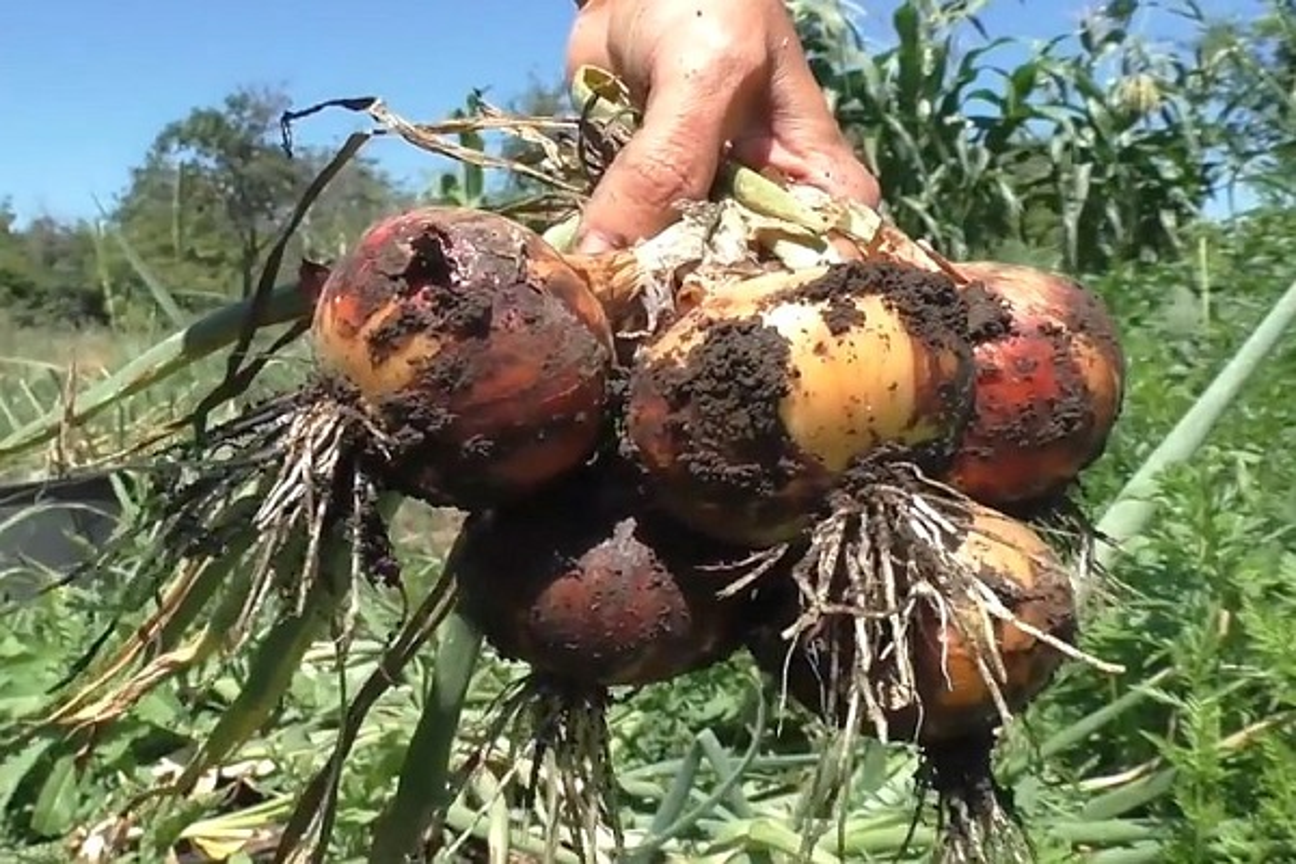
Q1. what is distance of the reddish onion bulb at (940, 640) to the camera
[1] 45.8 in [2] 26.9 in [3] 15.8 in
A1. 2

